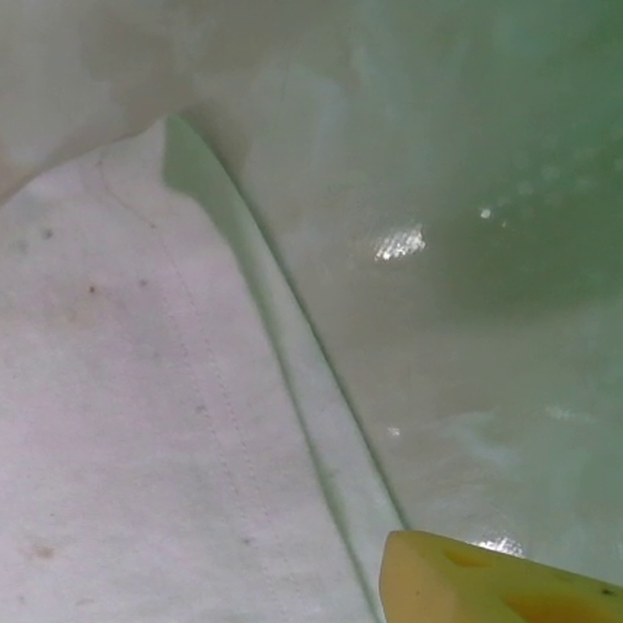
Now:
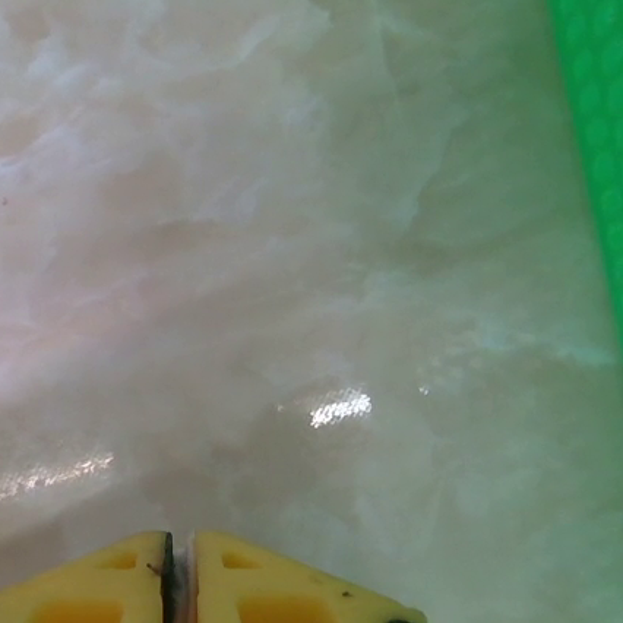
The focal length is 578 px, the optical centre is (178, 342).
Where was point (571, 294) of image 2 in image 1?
out of view
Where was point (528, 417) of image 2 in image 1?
out of view
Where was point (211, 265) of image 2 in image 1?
out of view
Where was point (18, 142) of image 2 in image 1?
out of view
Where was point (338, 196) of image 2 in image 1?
out of view
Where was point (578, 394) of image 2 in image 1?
out of view
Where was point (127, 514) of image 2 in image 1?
[70, 97]
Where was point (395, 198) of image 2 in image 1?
out of view
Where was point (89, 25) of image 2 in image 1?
out of view
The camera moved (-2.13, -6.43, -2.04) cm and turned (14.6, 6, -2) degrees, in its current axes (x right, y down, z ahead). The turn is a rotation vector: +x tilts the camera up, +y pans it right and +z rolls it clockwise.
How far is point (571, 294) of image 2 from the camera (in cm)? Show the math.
Same point in image 1: out of view, so can't triangulate
Estimated depth ≈ 13.9 cm
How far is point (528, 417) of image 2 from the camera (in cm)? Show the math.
Same point in image 1: out of view, so can't triangulate
Estimated depth ≈ 14.0 cm
